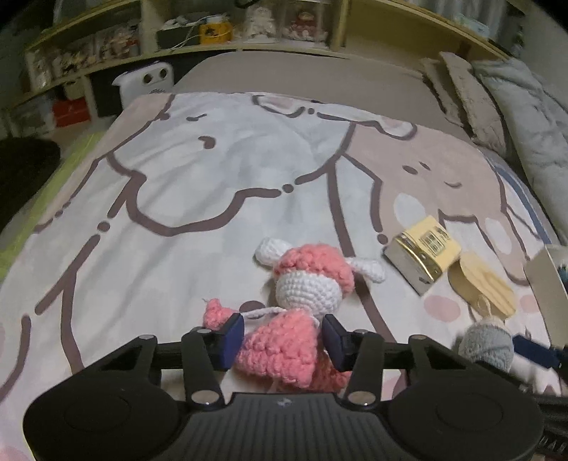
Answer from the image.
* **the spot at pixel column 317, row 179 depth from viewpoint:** 28.5 centimetres
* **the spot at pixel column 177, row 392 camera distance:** 13.7 centimetres
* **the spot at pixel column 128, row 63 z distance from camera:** 68.6 centimetres
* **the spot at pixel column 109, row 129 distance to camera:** 31.3 centimetres
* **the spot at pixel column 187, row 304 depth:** 17.9 centimetres
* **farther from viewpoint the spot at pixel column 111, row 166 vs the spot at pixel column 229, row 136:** The spot at pixel column 229, row 136
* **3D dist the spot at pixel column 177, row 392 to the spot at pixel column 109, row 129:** 39.4 centimetres
